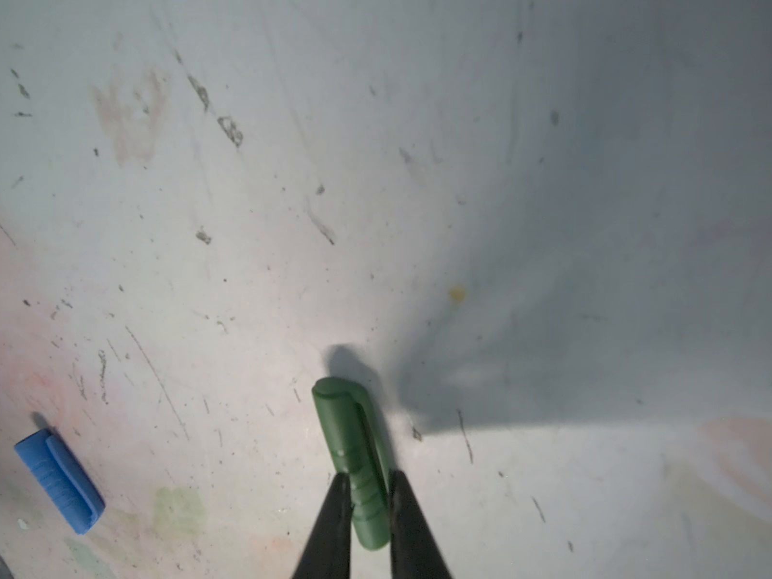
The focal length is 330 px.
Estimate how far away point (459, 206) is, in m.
0.079
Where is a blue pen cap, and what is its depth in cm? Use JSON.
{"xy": [59, 473], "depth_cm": 17.1}
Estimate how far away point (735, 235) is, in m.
0.066
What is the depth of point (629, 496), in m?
0.090
